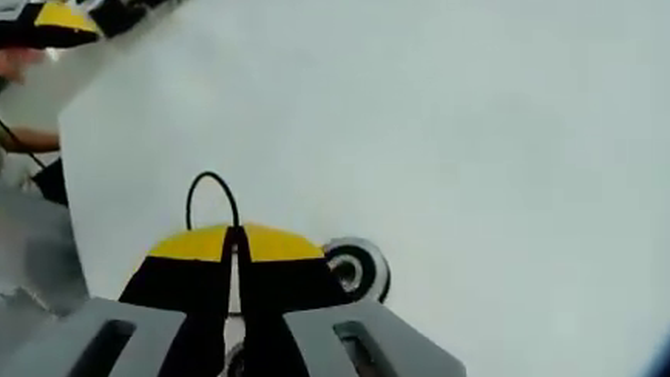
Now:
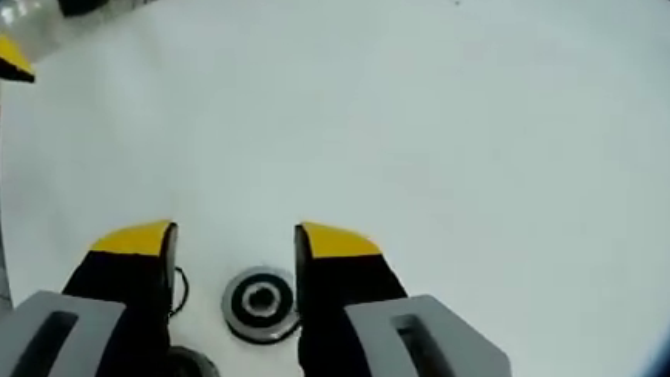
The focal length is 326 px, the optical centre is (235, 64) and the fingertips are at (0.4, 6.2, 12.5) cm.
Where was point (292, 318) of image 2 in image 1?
[376, 291]
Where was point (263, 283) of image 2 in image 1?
[343, 256]
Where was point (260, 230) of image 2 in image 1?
[334, 202]
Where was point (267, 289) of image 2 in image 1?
[349, 262]
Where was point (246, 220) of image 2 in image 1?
[319, 194]
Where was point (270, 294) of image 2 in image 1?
[352, 267]
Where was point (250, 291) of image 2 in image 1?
[332, 267]
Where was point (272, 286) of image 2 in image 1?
[353, 258]
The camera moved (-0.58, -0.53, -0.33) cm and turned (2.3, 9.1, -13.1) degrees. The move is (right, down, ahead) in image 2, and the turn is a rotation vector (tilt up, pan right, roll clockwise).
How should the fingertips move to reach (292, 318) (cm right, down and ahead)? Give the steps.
Same point in image 1: (376, 291)
Lens distortion: too large to triangulate
Estimated depth ~ 12.0 cm
Right of the camera ~ 2.8 cm
Down from the camera ~ 12.2 cm
From the fingertips = (right, down, depth) - fingertips = (2.8, 12.2, 12.0) - (0.4, 6.2, 12.5) = (2.4, 6.0, -0.5) cm
Between the fingers? no
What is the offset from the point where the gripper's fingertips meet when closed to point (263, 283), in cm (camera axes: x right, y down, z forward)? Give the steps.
Same point in image 1: (343, 256)
Lens distortion: too large to triangulate
Estimated depth ~ 13.9 cm
Right of the camera ~ 1.4 cm
Down from the camera ~ 11.2 cm
From the fingertips = (right, down, depth) - fingertips = (1.4, 11.2, 13.9) - (0.4, 6.2, 12.5) = (1.0, 5.0, 1.4) cm
Between the fingers? no
